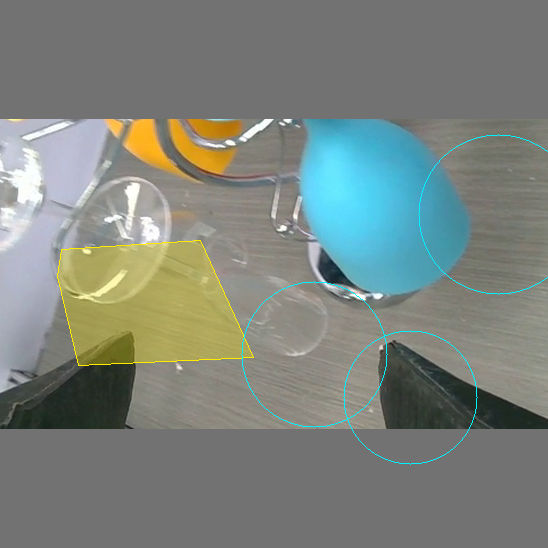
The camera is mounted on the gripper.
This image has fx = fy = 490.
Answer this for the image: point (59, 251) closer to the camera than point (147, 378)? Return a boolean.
True
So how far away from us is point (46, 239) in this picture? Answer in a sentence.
Point (46, 239) has a depth from the camera of 88.1 centimetres.
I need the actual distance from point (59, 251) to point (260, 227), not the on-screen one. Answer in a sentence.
The distance of point (59, 251) from point (260, 227) is about 39.2 centimetres.
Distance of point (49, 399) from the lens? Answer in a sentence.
Point (49, 399) has a depth from the camera of 9.3 centimetres.
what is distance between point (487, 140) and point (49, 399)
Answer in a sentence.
The actual distance between point (487, 140) and point (49, 399) is close to 48.9 centimetres.
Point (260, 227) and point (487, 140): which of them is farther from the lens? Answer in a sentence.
Checking point (260, 227) against point (487, 140), the farther from the camera turns out to be point (260, 227).
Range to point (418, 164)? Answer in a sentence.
From where the picture was taken, point (418, 164) is about 25.3 centimetres away.
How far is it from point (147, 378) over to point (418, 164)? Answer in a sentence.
The Euclidean distance from point (147, 378) to point (418, 164) measures 52.3 centimetres.
